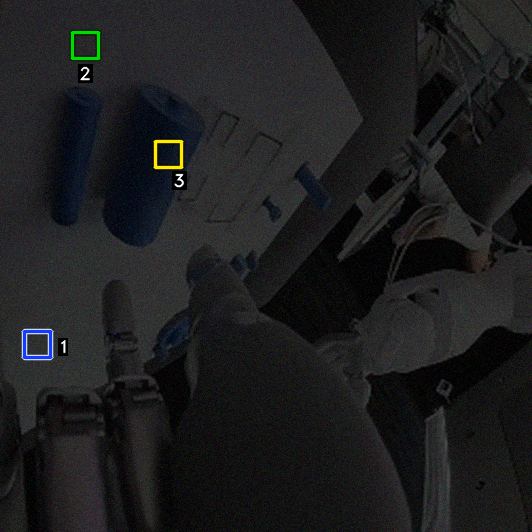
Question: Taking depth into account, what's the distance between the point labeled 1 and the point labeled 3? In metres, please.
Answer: 0.160 m

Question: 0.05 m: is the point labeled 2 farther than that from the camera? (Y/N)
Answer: Y

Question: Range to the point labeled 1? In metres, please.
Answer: 0.166 m

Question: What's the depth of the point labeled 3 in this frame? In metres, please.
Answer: 0.122 m

